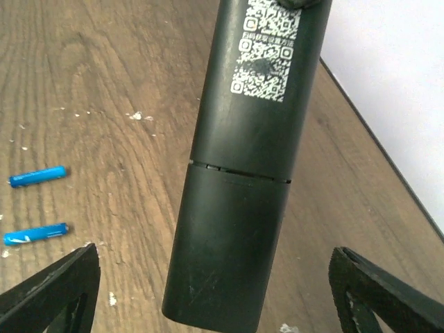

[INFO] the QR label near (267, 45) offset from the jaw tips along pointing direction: 3.4cm.
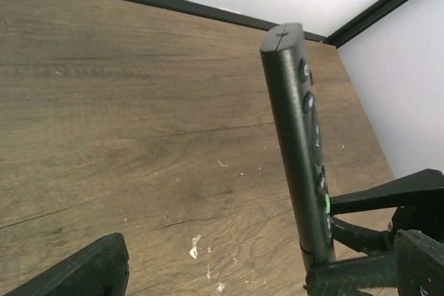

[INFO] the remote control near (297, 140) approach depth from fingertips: 2.8cm.
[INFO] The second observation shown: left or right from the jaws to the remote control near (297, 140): Right.
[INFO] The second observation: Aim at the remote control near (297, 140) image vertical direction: Up.
